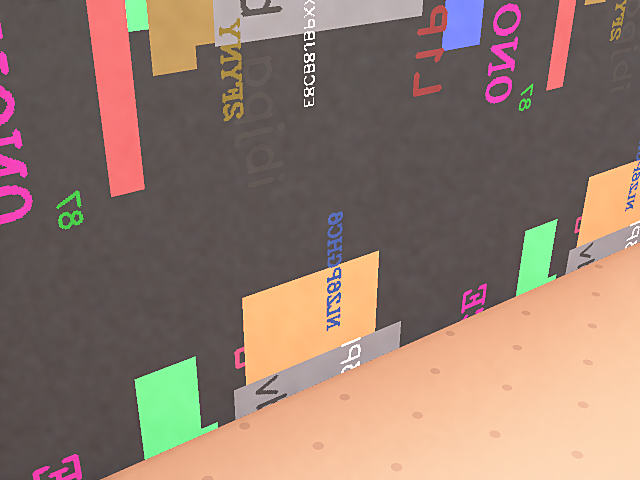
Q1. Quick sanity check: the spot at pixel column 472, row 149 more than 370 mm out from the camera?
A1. No

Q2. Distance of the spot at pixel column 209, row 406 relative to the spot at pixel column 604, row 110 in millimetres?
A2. 147 mm

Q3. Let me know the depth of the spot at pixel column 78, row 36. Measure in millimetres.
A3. 134 mm

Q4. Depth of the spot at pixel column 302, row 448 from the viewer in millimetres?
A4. 185 mm

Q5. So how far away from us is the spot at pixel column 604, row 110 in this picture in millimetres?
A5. 235 mm

